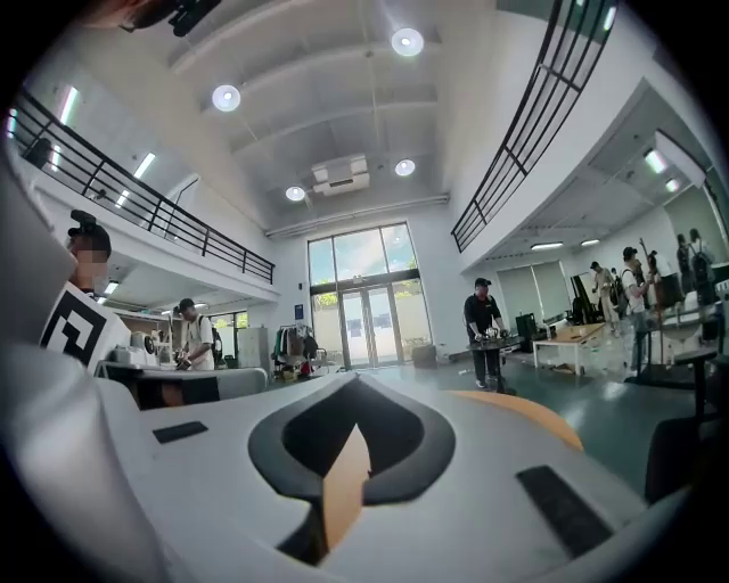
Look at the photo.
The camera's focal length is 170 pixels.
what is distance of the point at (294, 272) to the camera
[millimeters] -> Around 4920 millimeters.
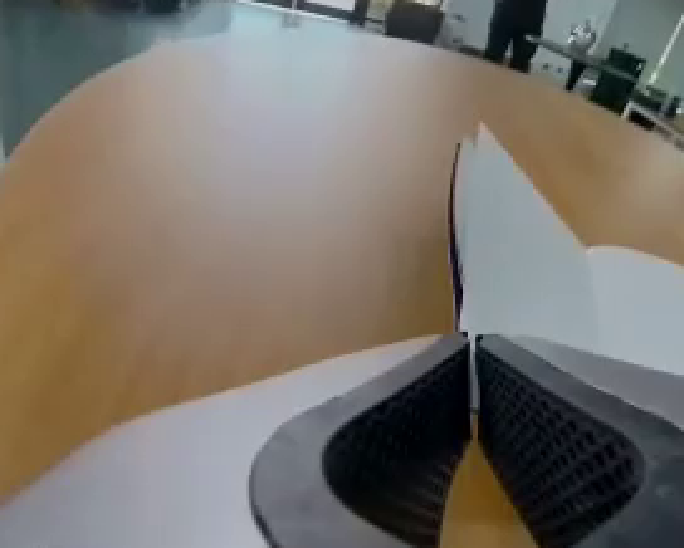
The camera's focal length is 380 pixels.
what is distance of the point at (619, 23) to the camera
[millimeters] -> Around 3153 millimeters.
